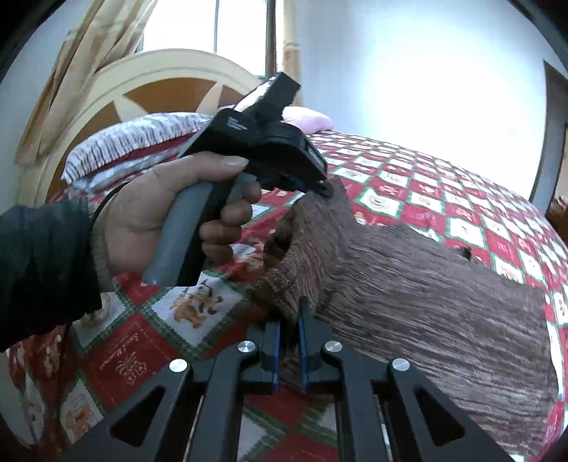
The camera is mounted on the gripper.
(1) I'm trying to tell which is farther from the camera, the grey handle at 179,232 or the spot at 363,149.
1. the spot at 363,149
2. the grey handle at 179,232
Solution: 1
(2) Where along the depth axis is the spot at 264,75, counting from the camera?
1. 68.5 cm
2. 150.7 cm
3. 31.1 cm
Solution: 2
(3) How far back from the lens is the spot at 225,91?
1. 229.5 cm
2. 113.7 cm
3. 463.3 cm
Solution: 2
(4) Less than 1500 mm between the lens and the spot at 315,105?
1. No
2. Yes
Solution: 1
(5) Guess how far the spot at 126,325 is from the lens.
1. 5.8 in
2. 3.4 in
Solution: 1
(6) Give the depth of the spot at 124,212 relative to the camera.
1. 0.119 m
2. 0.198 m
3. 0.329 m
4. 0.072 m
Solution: 1
